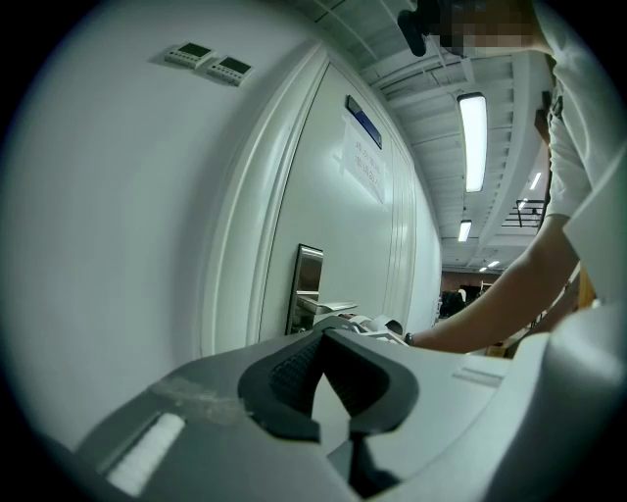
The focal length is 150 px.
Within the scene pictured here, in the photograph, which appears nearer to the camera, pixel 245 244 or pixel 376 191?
pixel 245 244

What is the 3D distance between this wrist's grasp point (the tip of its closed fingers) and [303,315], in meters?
0.22

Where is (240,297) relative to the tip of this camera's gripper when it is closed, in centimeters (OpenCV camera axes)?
(-13.2, 1.9, 11.2)

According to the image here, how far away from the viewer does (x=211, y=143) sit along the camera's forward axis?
0.18m

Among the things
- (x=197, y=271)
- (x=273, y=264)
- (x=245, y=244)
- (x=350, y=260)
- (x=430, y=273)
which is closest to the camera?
(x=197, y=271)

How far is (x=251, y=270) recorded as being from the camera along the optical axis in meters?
0.24

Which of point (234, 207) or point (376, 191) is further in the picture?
point (376, 191)

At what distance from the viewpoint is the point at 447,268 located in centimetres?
327.9

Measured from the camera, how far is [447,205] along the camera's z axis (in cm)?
171.3

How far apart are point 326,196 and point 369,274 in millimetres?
315

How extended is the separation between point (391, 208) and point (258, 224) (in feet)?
2.05

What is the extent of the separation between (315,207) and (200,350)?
36.1cm

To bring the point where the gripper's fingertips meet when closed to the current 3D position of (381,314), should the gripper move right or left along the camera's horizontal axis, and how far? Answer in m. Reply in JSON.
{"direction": "right", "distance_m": 0.281}

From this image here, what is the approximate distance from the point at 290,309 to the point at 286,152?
335mm

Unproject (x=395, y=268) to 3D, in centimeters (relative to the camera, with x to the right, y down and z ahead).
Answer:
(38.7, 7.3, 67.5)

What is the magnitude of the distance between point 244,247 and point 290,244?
0.10 meters

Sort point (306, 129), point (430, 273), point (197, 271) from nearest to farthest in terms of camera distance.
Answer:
point (197, 271)
point (306, 129)
point (430, 273)

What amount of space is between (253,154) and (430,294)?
227.8 cm

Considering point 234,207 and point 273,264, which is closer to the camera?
point 234,207

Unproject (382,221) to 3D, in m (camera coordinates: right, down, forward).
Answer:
(0.274, -0.133, 0.576)

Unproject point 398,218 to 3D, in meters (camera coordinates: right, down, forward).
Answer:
(0.423, -0.182, 0.700)

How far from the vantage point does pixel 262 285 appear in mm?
258

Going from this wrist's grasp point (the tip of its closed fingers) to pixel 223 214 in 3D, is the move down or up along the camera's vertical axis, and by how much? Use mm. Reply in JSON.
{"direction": "up", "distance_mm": 111}

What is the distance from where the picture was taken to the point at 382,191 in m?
0.58

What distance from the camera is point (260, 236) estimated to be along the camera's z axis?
0.817 feet

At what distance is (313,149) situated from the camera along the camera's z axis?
1.094ft

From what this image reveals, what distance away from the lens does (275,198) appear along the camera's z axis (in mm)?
269
